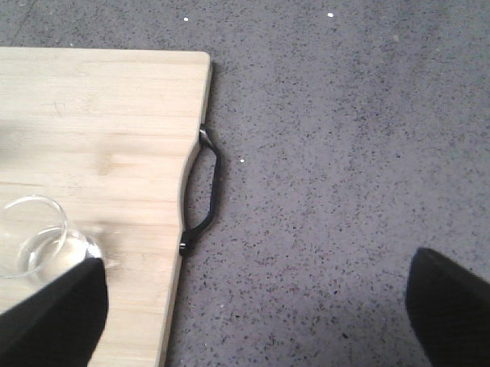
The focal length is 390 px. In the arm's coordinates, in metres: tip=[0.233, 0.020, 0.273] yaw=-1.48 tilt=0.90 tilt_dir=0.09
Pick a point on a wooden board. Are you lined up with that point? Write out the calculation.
Wooden board: at (99, 123)
Where the gripper would land if lowered straight down: (264, 353)
Gap right in the image ≈ -0.132 m
Gap up in the image ≈ 0.177 m
Image right, in the arm's axes = (cos(yaw), sin(yaw)) = (cos(-1.48), sin(-1.48)) = (0.091, -0.996)
Image up, in the arm's axes = (-sin(yaw), cos(yaw)) = (0.996, 0.091)
Move = gap right × image right + gap up × image up = -0.132 × (0.091, -0.996) + 0.177 × (0.996, 0.091) = (0.164, 0.148) m
Target = tip + move = (0.233, 0.020) + (0.164, 0.148) = (0.397, 0.168) m
Length of the move = √(0.164² + 0.148²) = 0.221 m
Lined up (within 0.02 m)? 0.221 ≥ 0.02, so no
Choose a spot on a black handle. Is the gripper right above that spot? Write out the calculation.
Black handle: at (190, 234)
Where the gripper would land if lowered straight down: (264, 353)
Gap right in the image ≈ -0.050 m
Gap up in the image ≈ 0.078 m
Image right, in the arm's axes = (cos(yaw), sin(yaw)) = (cos(-1.48), sin(-1.48)) = (0.091, -0.996)
Image up, in the arm's axes = (-sin(yaw), cos(yaw)) = (0.996, 0.091)
Move = gap right × image right + gap up × image up = -0.050 × (0.091, -0.996) + 0.078 × (0.996, 0.091) = (0.073, 0.057) m
Target = tip + move = (0.233, 0.020) + (0.073, 0.057) = (0.306, 0.077) m
Length of the move = √(0.073² + 0.057²) = 0.093 m
Lined up (within 0.02 m)? 0.093 ≥ 0.02, so no
